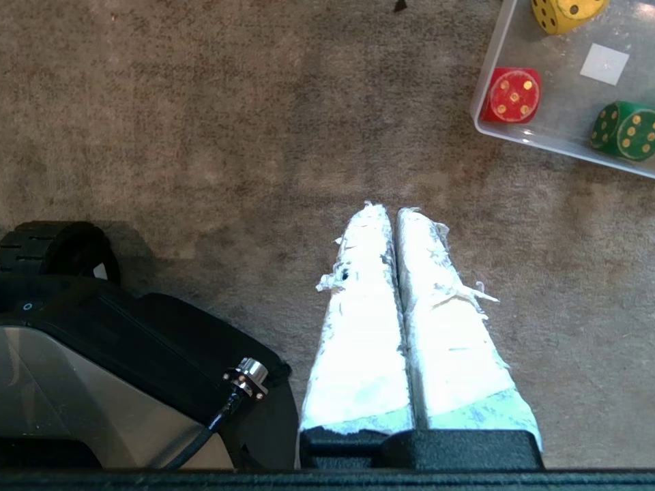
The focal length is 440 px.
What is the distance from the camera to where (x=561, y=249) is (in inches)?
19.53

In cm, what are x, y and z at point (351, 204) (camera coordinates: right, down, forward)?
(2.8, -4.6, 50.1)

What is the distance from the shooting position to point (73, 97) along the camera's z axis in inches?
19.32

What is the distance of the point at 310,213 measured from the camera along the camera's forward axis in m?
0.51

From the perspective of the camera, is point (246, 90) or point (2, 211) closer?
point (246, 90)

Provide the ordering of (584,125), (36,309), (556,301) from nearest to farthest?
(36,309), (584,125), (556,301)

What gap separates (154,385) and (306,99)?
0.31 meters

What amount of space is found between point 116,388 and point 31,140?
1.128ft

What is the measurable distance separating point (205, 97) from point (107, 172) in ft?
0.48

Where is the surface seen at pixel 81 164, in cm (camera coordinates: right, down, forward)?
(-27.6, -9.1, 51.6)

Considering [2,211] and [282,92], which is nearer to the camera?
[282,92]

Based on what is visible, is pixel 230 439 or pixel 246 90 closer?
pixel 230 439

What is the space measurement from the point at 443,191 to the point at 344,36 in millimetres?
191

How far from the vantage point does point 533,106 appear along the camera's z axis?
399 mm

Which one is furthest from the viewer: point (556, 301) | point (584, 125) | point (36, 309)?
point (556, 301)

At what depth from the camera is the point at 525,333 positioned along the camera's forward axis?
0.54 metres

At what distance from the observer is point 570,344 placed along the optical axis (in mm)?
538

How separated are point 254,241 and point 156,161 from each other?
13.9 cm

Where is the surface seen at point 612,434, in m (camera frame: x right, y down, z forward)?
(0.397, 0.264, 0.586)

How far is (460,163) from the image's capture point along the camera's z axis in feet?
1.55

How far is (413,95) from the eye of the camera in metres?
0.45

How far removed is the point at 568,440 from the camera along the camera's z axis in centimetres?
59.3

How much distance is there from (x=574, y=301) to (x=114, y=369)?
49.2 cm
